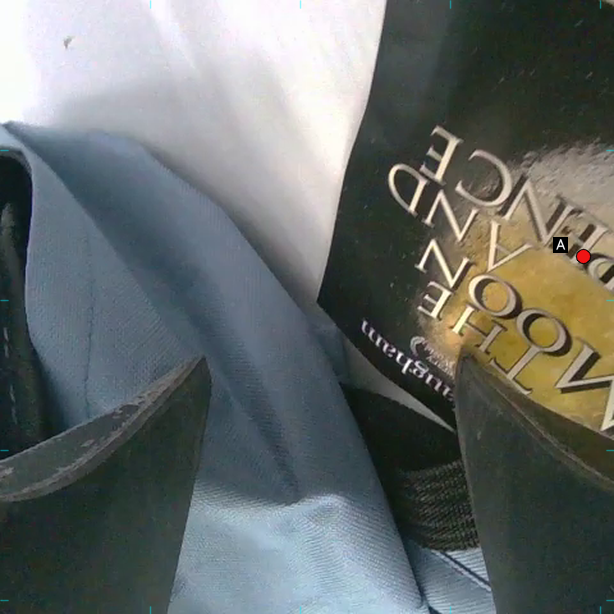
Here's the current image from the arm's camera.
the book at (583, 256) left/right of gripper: right
